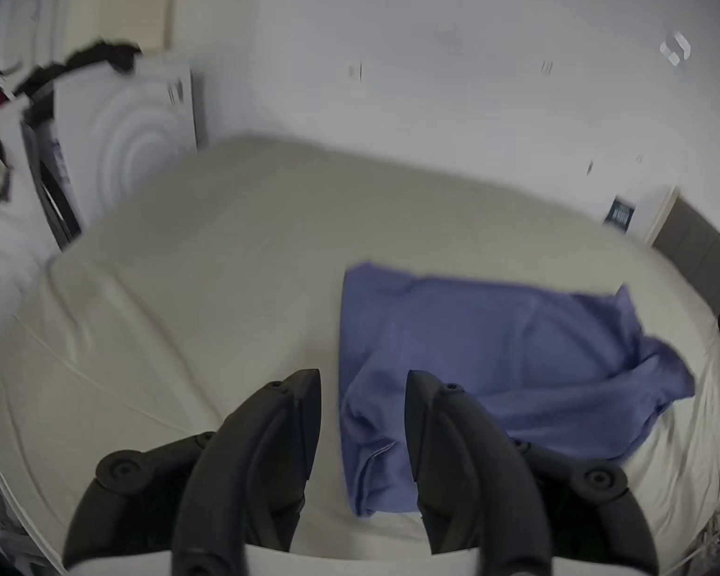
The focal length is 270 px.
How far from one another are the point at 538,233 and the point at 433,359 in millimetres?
503

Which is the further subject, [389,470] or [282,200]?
[282,200]

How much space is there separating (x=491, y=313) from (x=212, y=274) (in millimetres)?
398

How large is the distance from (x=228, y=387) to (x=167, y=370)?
0.075 m

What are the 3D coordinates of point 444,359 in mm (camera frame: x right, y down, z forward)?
(99, 85, 296)

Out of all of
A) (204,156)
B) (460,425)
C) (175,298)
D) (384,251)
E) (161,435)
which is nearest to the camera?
(460,425)

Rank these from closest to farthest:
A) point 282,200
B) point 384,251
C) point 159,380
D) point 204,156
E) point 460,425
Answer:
point 460,425 < point 159,380 < point 384,251 < point 282,200 < point 204,156

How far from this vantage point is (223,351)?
0.261 meters

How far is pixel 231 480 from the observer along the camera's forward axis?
46 mm

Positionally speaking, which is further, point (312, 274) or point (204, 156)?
point (204, 156)

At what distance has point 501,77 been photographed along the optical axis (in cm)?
60.4

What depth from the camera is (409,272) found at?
1.269ft

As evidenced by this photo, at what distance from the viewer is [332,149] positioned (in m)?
0.792

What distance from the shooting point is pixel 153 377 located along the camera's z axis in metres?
0.221

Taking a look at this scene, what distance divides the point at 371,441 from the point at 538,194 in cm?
107.5

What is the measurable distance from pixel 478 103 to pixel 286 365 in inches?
37.04

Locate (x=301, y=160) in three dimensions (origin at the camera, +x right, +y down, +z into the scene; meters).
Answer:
(-0.164, -0.352, 0.669)

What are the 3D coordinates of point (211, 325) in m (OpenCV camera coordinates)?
(-0.174, 0.047, 0.280)

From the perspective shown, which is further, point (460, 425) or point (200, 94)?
point (200, 94)

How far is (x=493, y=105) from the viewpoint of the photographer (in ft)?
2.222

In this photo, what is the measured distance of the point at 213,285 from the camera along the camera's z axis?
0.320m

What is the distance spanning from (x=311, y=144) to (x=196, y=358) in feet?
2.606

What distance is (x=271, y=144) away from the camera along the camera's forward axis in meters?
0.751
